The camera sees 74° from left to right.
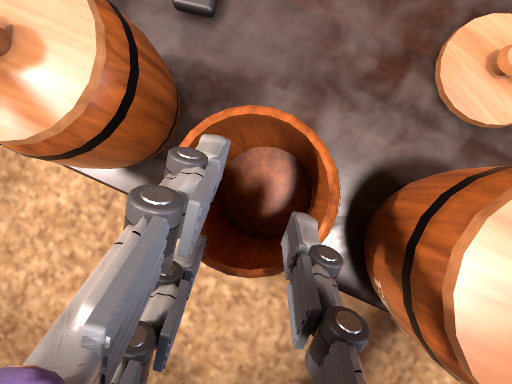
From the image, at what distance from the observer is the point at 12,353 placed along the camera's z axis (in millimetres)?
924

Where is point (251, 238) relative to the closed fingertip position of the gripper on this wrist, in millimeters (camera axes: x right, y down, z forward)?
(-2, 32, 236)

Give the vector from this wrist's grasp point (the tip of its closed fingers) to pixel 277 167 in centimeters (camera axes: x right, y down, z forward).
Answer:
(2.8, -5.0, 23.8)

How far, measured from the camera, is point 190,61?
407mm

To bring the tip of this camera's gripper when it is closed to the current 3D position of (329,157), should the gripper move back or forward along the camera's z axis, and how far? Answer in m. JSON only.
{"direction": "forward", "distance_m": 0.075}

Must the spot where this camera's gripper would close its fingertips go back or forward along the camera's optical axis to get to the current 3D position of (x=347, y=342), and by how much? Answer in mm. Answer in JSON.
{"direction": "back", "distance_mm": 52}

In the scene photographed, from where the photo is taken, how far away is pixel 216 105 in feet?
1.32

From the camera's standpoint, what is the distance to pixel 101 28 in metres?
0.24

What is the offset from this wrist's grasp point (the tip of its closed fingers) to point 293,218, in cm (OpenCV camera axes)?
(2.2, -0.9, 1.1)

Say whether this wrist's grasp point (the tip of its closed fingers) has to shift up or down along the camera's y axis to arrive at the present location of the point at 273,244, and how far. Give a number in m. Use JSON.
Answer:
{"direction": "down", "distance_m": 0.036}

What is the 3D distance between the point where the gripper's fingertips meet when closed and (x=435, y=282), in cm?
12.1

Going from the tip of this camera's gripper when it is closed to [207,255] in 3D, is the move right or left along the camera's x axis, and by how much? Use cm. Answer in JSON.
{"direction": "left", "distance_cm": 3.1}

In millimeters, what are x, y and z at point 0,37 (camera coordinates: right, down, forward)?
(-167, -101, 220)

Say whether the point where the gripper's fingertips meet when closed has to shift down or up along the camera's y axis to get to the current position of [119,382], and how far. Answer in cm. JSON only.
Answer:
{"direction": "down", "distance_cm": 3.5}

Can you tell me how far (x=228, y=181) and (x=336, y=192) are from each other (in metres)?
0.19

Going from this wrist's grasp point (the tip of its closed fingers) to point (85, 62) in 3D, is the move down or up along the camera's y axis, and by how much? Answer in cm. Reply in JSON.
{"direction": "up", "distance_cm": 11.0}

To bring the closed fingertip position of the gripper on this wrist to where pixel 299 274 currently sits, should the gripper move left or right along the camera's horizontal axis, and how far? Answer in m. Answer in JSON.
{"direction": "right", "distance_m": 0.020}

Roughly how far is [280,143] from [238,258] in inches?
5.46

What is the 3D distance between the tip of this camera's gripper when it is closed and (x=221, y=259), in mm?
121

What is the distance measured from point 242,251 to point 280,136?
0.12 meters
